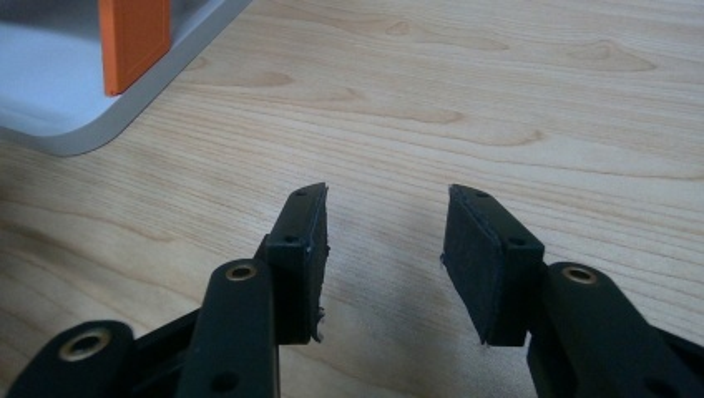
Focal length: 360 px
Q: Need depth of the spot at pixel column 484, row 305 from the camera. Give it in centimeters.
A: About 7.7 centimeters.
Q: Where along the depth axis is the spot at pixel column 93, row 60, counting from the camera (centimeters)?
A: The depth is 17.7 centimeters.
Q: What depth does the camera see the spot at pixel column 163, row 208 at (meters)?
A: Estimated at 0.139 meters.
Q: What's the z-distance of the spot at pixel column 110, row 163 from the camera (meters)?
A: Looks like 0.154 meters.
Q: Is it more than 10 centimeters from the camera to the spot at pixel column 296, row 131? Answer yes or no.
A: yes
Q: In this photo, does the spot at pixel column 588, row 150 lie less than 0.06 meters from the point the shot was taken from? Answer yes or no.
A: no
